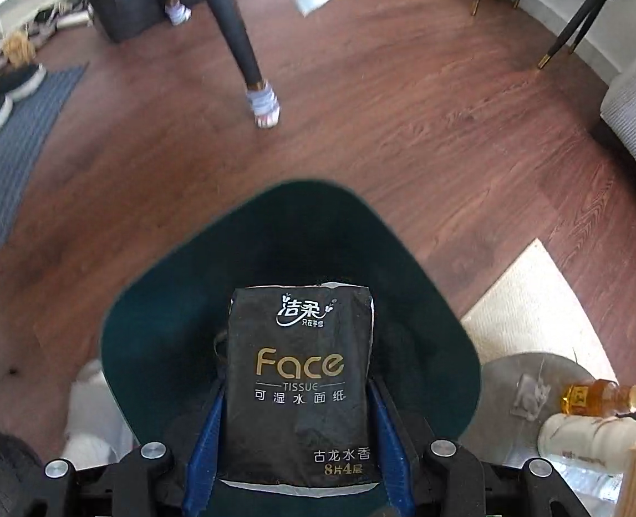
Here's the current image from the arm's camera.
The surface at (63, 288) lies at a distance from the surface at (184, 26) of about 0.748 m.
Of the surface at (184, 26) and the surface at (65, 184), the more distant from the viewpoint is the surface at (184, 26).
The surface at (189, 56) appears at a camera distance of 0.680 m.
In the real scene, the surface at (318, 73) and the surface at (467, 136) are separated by 0.343 m, point to point.
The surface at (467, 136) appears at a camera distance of 0.641 m.
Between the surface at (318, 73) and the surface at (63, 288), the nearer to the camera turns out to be the surface at (63, 288).
